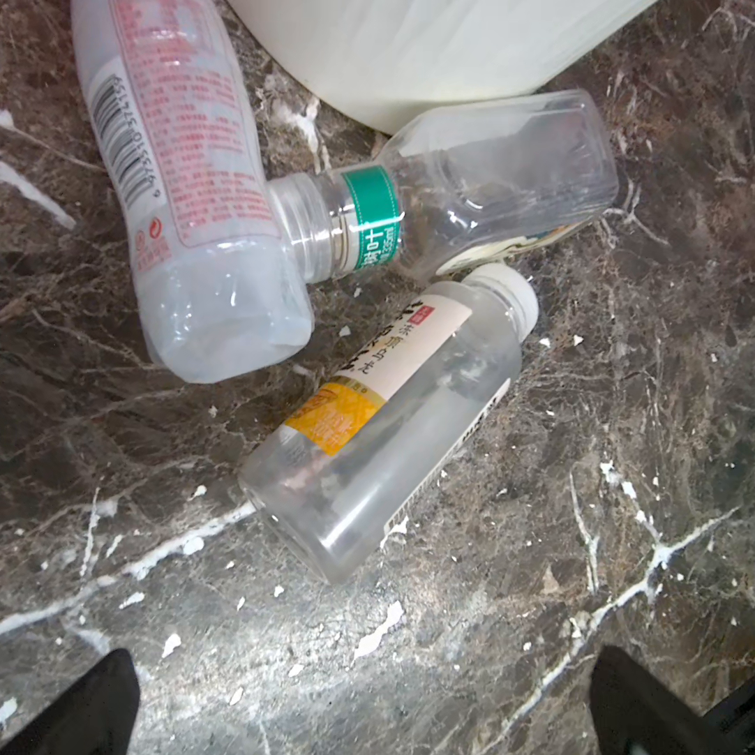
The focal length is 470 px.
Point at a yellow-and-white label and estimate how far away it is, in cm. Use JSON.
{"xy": [343, 405], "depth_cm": 17.2}
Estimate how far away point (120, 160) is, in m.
0.148
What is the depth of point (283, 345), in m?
0.157
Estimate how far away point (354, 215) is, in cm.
18.5
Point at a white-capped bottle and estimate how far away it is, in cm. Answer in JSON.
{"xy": [343, 463], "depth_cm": 16.2}
